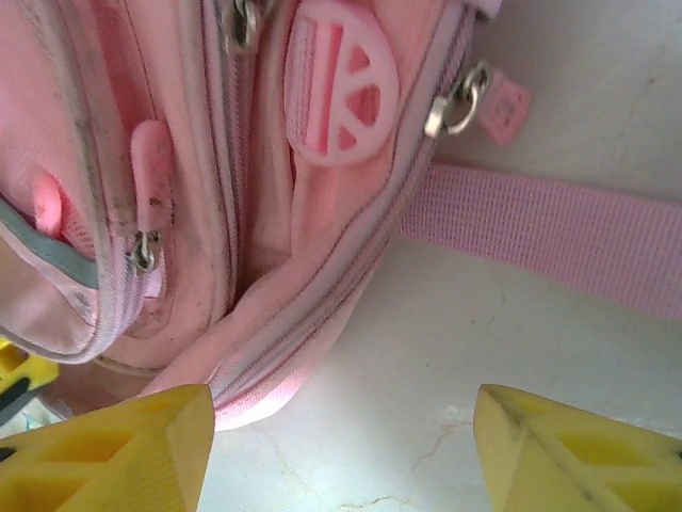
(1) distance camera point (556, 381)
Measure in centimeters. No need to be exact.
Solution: 12 centimeters.
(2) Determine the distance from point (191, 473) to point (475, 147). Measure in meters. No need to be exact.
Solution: 0.10 meters.
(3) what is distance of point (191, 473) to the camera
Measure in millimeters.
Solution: 83 millimeters.
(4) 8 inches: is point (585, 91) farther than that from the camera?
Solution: No.
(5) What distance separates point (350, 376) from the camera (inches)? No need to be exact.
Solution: 7 inches.
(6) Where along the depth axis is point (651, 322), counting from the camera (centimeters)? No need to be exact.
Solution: 10 centimeters.
